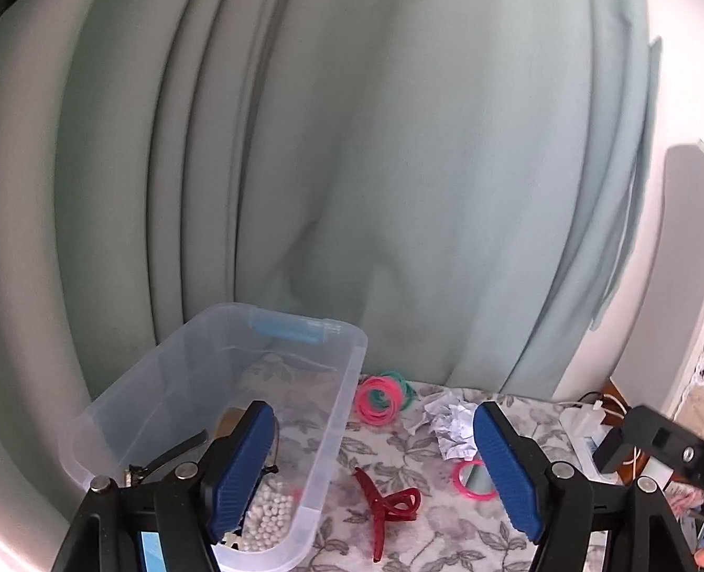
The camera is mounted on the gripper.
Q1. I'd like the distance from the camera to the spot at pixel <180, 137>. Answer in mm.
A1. 306

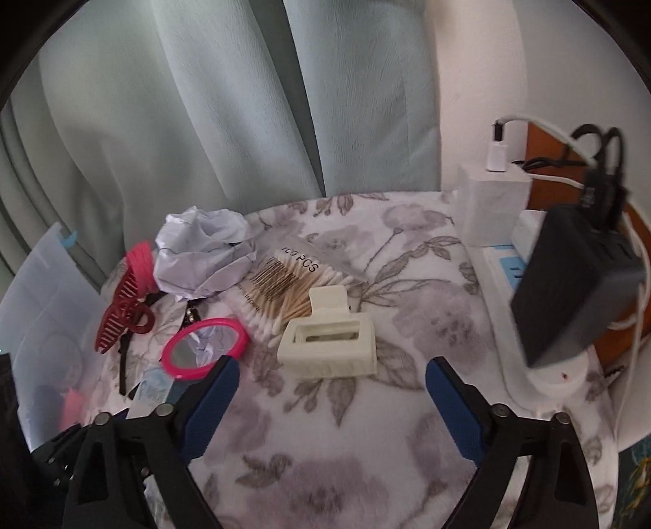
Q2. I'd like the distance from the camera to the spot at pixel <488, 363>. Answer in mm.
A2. 118

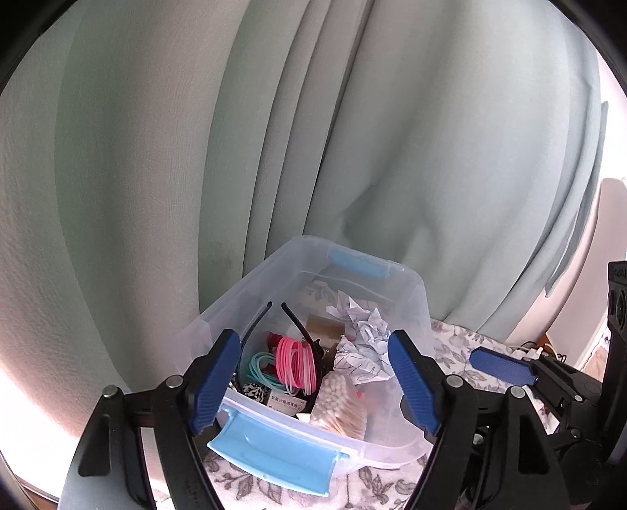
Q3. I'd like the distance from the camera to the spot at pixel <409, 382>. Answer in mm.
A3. 81

